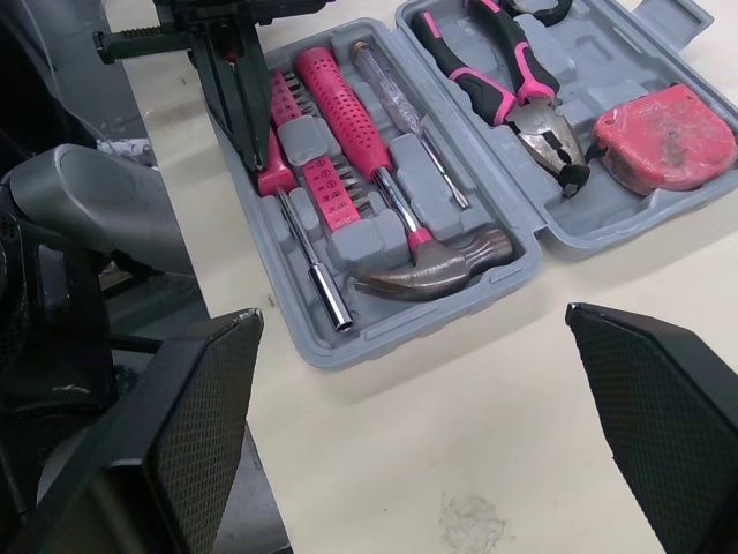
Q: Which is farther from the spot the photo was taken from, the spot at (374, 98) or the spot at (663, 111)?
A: spot at (374, 98)
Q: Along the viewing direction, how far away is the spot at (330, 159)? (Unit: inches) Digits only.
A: 9.7
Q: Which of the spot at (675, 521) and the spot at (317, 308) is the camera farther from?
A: spot at (317, 308)
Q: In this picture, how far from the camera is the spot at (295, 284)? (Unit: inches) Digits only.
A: 8.6
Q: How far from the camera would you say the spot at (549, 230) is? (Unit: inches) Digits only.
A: 8.4
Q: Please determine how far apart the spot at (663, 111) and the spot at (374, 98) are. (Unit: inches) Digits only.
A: 6.1
